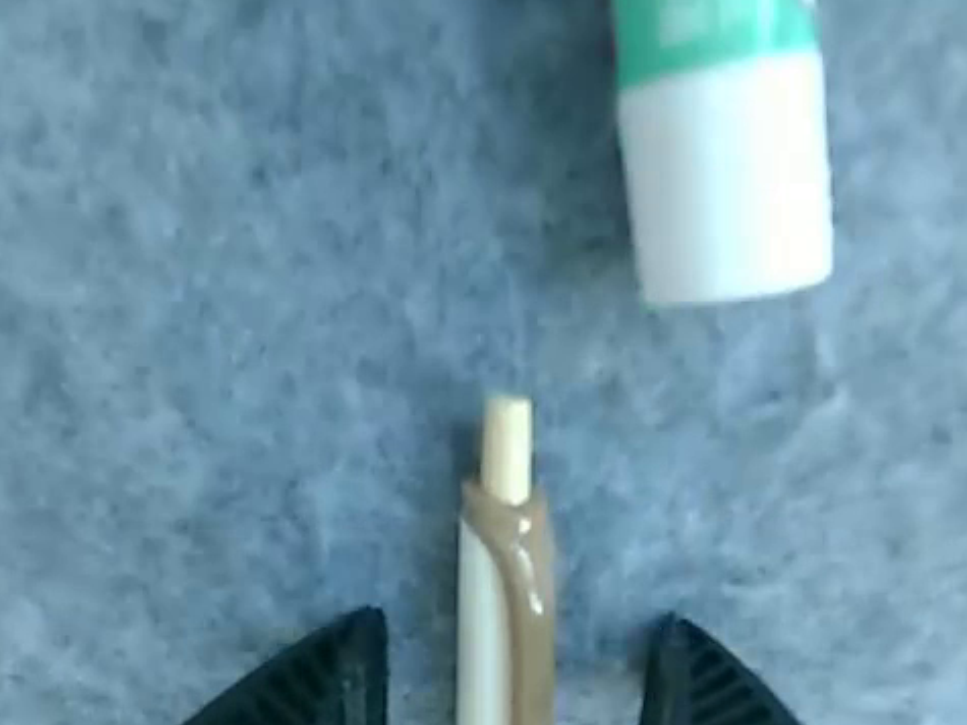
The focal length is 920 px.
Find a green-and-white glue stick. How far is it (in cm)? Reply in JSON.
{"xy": [721, 139], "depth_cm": 8.9}
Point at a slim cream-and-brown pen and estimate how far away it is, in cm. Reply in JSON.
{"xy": [503, 587], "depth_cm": 11.4}
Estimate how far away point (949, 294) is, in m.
0.11
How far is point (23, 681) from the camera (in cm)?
12.4
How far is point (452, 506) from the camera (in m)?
0.12
